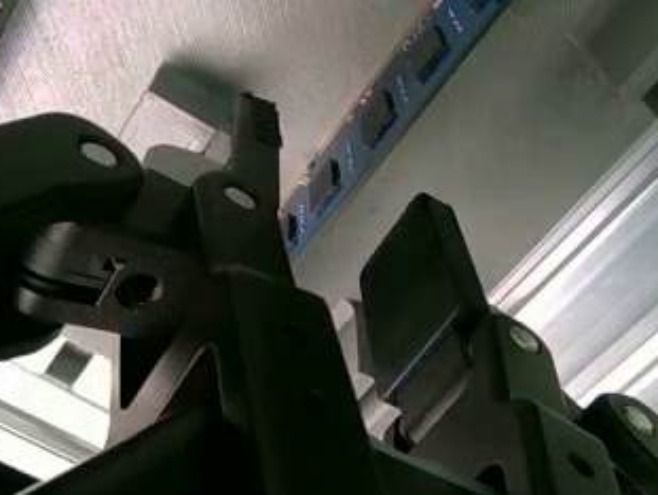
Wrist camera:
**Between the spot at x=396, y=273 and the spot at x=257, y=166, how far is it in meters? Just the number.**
0.036

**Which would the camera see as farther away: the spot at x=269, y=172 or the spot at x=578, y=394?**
spot at x=578, y=394

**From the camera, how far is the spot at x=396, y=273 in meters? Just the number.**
0.151

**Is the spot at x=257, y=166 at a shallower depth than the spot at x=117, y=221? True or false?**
False.

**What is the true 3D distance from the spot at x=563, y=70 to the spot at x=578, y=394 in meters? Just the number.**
0.090

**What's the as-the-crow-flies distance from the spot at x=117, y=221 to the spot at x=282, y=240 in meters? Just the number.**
0.022

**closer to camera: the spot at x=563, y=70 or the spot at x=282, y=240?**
spot at x=282, y=240

